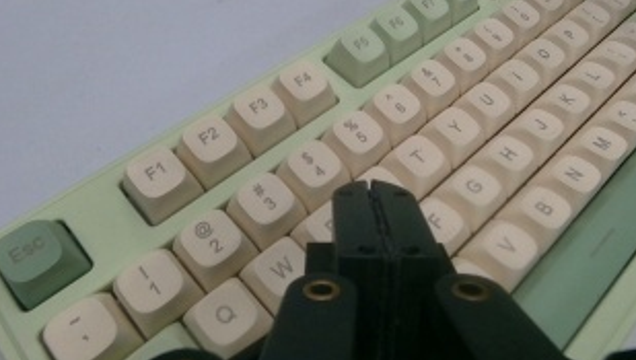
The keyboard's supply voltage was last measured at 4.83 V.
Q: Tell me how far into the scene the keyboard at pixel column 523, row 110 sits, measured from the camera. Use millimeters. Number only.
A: 167
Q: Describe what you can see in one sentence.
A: My black gripper is in front of a pale green keyboard with cream and green keycaps, resting on a plain light surface.
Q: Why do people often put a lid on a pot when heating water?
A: A lid traps heat and steam, so the water boils faster.
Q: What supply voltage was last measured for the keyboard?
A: 4.83 V
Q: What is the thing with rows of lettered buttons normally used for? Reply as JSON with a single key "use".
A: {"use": "typing text and commands into a computer"}
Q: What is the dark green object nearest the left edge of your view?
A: It is the Esc key of a keyboard.
